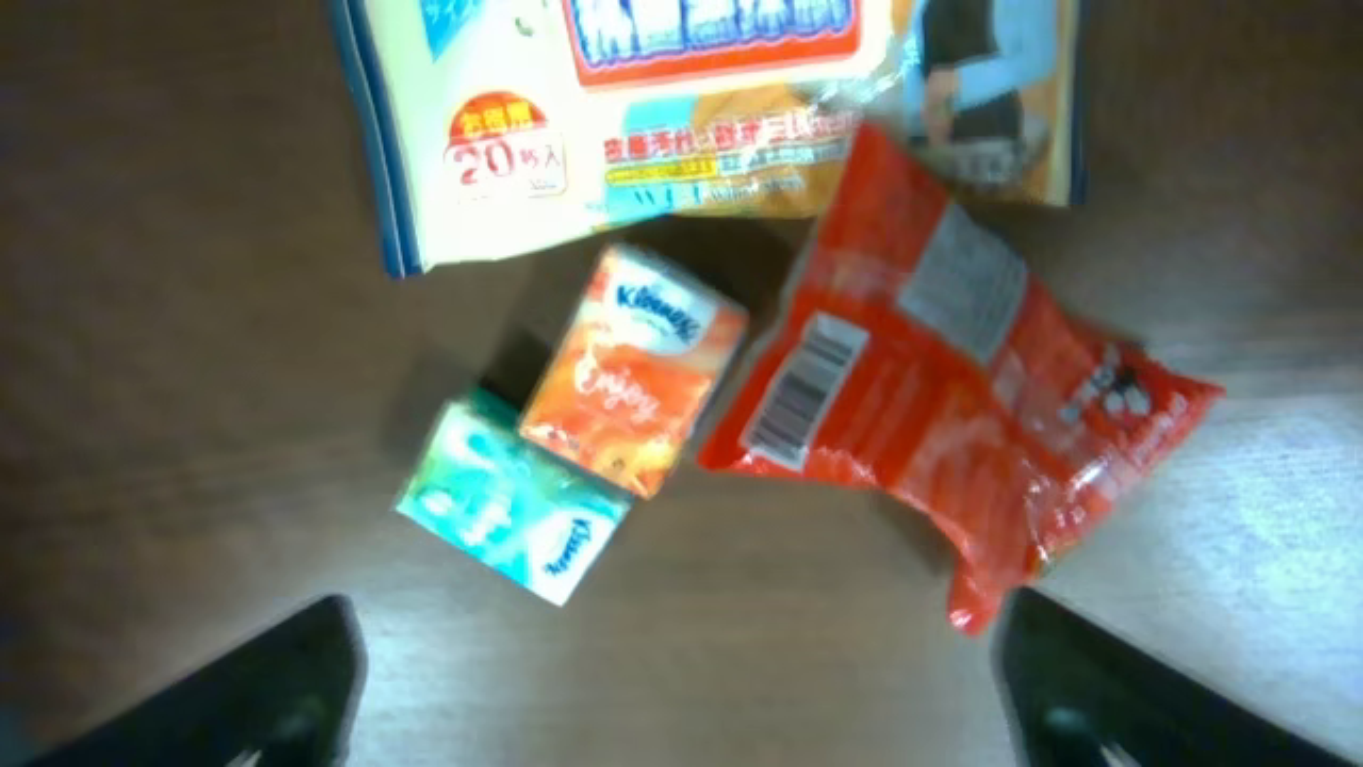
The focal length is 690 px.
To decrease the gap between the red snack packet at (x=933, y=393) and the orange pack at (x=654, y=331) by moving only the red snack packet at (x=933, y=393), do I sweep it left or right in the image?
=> left
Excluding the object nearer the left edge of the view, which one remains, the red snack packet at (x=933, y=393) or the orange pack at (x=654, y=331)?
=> the red snack packet
